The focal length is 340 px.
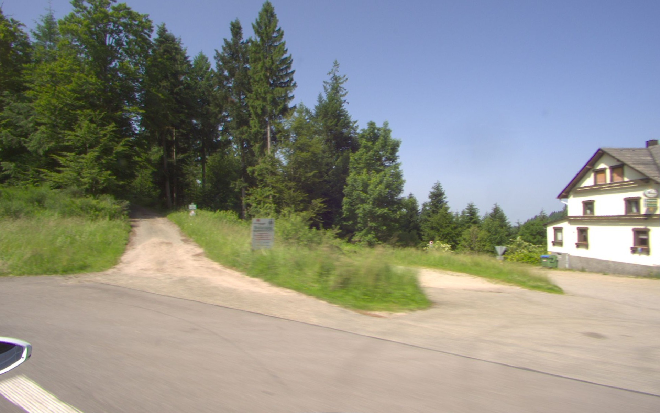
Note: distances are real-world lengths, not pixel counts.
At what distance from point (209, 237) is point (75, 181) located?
70.0 feet

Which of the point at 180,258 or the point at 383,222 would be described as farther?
the point at 383,222

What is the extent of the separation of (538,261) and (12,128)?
5710 cm

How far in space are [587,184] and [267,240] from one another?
32206mm

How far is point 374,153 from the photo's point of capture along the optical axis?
35.5 meters

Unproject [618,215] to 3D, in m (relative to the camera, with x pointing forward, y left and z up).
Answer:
(28.20, -24.05, -0.23)

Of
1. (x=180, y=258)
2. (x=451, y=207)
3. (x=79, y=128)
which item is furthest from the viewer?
(x=451, y=207)

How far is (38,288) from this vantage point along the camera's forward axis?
7256mm

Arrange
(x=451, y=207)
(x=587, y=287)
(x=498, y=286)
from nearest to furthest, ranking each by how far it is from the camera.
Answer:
(x=498, y=286) → (x=587, y=287) → (x=451, y=207)

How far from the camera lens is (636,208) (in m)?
27.0

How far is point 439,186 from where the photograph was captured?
65973 millimetres

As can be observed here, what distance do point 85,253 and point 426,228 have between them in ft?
200

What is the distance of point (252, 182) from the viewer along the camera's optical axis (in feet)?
145

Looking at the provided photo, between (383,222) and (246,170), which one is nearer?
(383,222)

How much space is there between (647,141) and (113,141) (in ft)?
161

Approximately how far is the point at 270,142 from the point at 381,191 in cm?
1313

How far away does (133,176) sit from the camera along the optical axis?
3590 centimetres

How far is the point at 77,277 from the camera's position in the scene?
9161mm

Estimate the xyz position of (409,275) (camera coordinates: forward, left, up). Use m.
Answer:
(8.50, -2.00, -1.52)

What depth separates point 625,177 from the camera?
27.4m

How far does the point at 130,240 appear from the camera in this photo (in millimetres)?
18665

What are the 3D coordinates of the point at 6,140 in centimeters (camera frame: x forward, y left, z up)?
(3184, 3060, 651)

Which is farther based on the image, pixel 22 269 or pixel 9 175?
pixel 9 175
